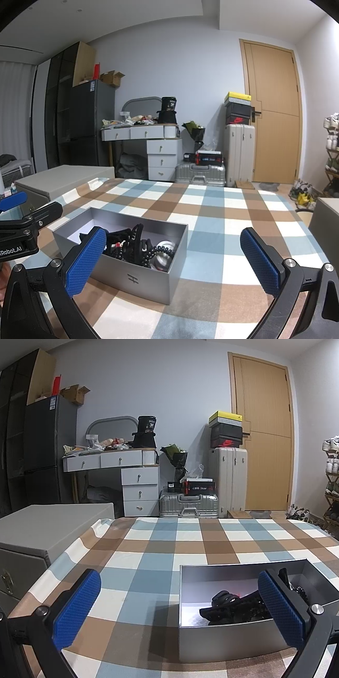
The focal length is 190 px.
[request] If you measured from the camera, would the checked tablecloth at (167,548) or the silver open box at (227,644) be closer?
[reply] silver open box
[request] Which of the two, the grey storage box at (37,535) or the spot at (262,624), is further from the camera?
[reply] grey storage box at (37,535)
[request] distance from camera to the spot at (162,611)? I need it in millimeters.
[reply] 215
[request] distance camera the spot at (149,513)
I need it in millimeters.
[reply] 1761
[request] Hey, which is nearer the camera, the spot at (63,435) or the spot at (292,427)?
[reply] spot at (63,435)
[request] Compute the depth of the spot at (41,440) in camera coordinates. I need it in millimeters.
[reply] 1502
